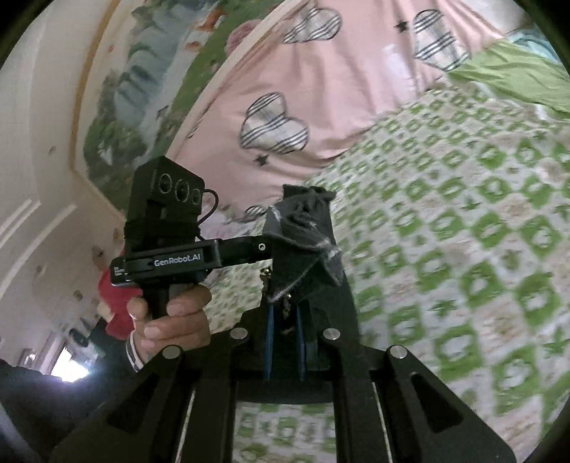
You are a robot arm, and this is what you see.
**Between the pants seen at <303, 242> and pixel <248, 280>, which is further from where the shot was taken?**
pixel <248, 280>

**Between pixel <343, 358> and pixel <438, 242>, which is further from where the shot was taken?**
pixel <438, 242>

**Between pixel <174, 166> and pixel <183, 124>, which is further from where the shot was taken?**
pixel <183, 124>

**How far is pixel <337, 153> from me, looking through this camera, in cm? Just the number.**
55.7

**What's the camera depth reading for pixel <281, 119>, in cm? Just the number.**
53.6

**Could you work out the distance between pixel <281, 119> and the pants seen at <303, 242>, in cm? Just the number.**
53.5

